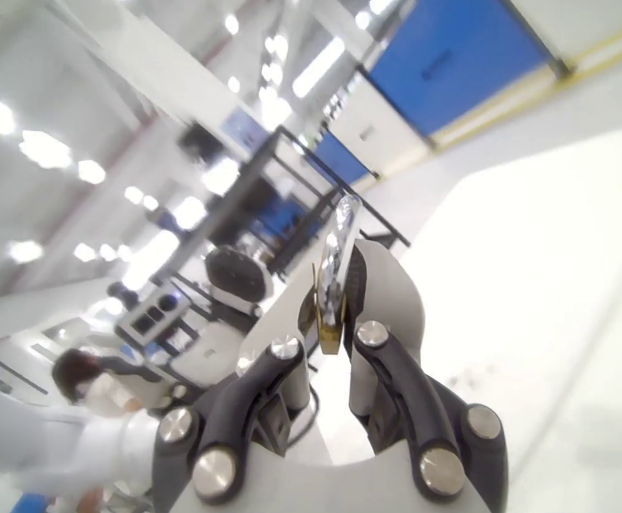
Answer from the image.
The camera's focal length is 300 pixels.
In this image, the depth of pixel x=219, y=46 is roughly 199.8 inches.
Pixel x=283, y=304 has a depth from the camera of 4.3 inches.
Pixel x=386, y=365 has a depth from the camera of 3.0 inches.
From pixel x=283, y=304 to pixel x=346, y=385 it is 17.6 inches.
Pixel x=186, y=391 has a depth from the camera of 9.5 inches.
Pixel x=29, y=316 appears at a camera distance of 197.8 inches.
